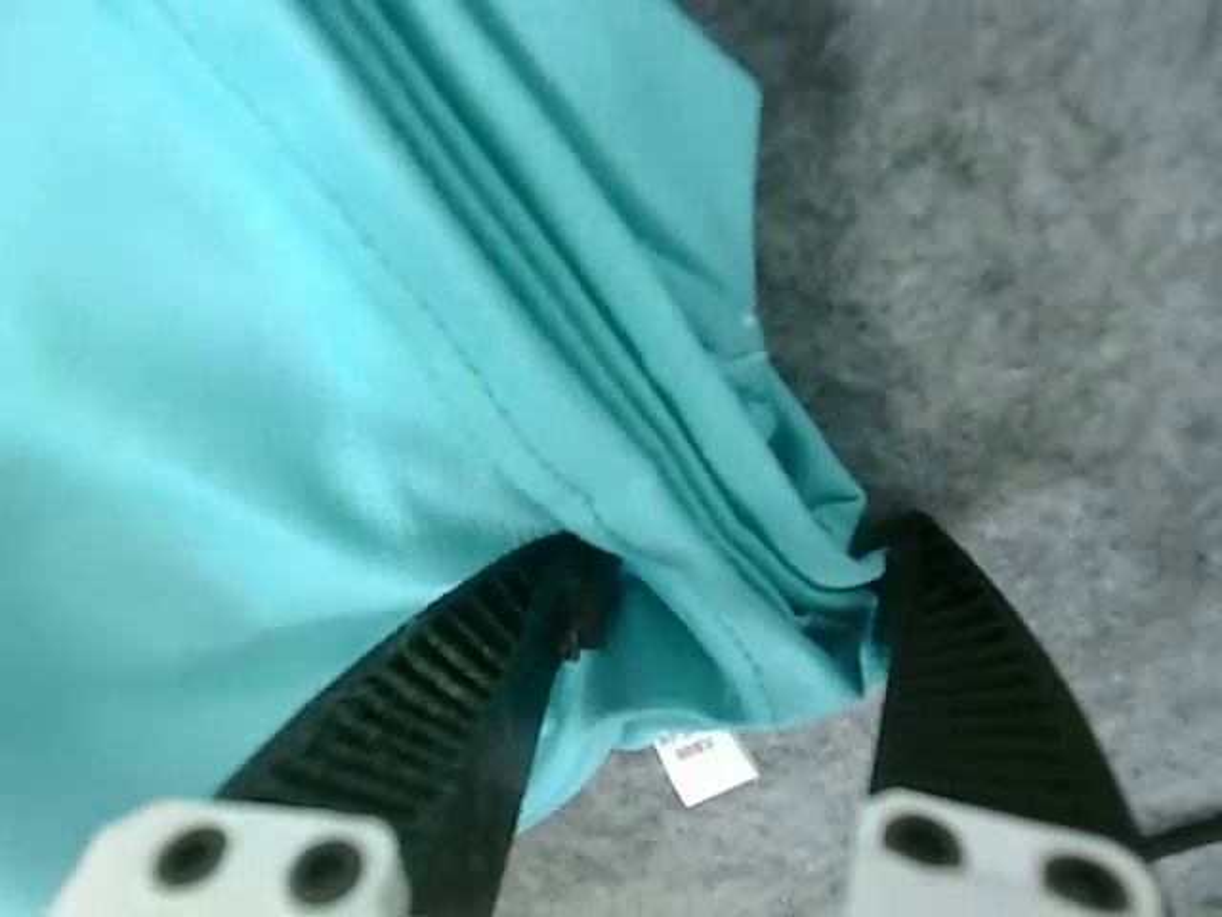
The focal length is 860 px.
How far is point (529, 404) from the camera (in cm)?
10.1
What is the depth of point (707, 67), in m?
0.086
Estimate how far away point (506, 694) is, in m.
0.098
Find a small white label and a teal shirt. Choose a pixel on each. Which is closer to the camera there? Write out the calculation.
Small white label: at (697, 763), depth ≈ 14.2 cm
Teal shirt: at (287, 344), depth ≈ 10.7 cm
Depths: 10.7 < 14.2
Closer to the camera: teal shirt
